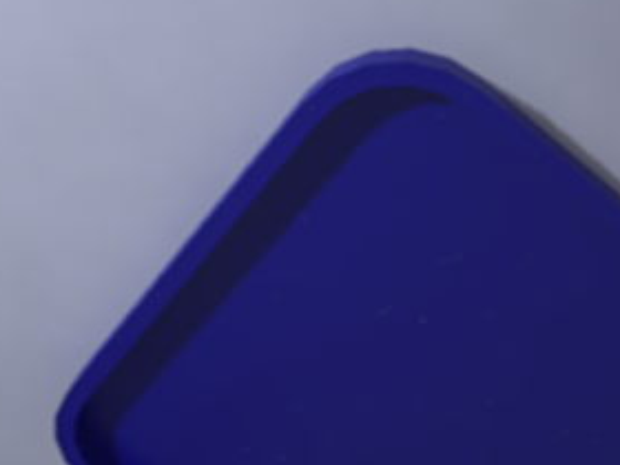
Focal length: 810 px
Taking 800 millimetres as the threshold, is the spot at (306, 291) beyond it from the camera? Yes or no? -> no
Between the tray at (441, 370) and the spot at (12, 324), what's the distance (millimeters)? -> 168
Distance between the spot at (306, 291) and the spot at (253, 280) please
Give it in millimeters. -> 20
